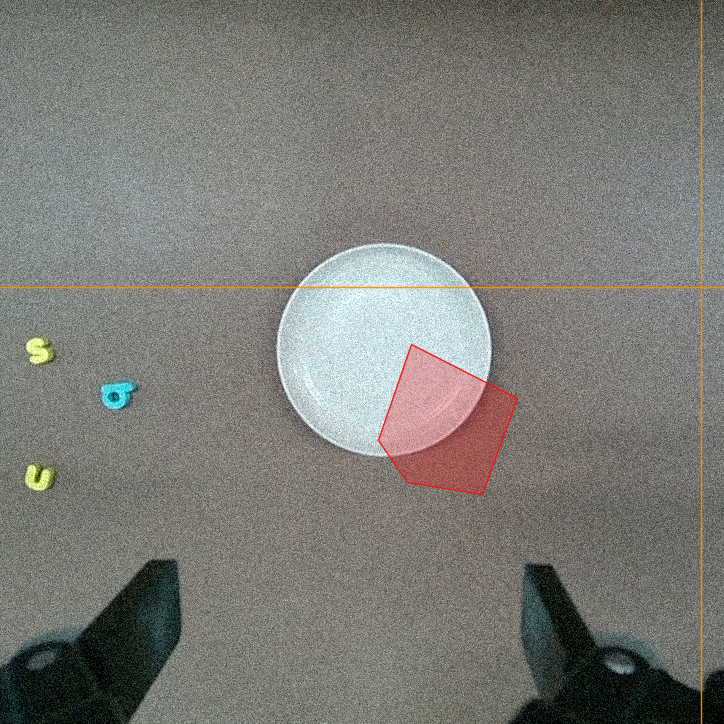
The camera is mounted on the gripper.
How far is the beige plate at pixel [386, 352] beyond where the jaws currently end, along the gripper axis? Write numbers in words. Sixteen inches.
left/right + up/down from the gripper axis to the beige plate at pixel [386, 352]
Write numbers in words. Right by zero inches; up by one inch.
